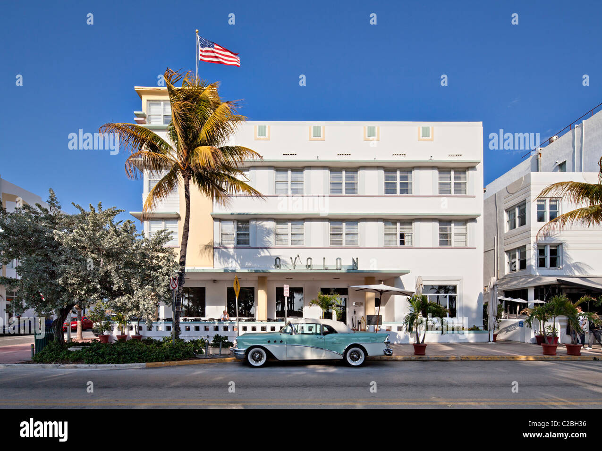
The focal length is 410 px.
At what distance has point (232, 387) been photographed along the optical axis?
963 cm

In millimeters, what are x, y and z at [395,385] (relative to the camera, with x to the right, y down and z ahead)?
(2362, 3976, 10215)

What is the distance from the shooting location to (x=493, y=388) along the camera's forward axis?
991cm

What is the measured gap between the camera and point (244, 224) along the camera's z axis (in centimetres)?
2419

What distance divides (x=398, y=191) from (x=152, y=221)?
1473cm

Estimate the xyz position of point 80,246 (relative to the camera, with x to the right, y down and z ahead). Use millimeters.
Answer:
(-7641, 725, 14251)

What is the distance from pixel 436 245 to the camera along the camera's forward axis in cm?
2379

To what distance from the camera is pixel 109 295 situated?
14.7 metres

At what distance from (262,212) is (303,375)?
522 inches

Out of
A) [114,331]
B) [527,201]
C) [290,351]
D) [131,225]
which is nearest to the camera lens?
[290,351]

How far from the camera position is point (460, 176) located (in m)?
24.3

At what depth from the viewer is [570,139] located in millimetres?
29430

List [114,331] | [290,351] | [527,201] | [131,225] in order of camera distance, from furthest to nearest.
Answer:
[527,201] → [114,331] → [131,225] → [290,351]

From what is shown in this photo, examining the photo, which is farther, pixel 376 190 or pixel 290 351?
pixel 376 190

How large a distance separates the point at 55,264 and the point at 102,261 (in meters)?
1.77

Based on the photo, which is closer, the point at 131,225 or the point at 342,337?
the point at 342,337

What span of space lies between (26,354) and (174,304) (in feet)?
22.1

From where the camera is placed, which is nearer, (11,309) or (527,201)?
(11,309)

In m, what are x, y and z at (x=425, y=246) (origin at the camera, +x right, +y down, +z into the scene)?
(7.20, 1.18, 23.70)

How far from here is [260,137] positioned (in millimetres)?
24340

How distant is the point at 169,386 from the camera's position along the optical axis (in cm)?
1010

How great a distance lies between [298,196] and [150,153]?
10.3m
